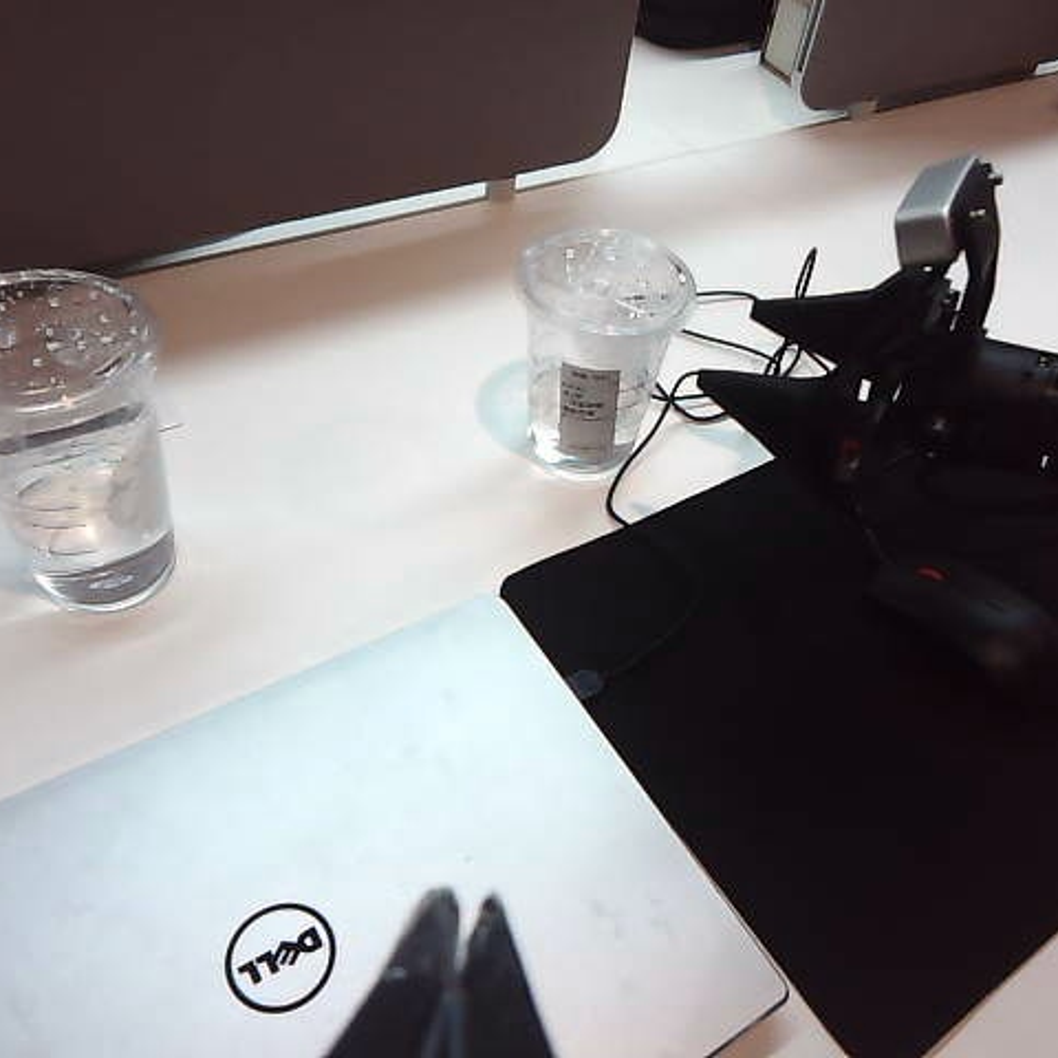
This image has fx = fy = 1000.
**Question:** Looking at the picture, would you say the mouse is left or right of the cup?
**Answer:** right

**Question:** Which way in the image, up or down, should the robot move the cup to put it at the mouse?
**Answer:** down

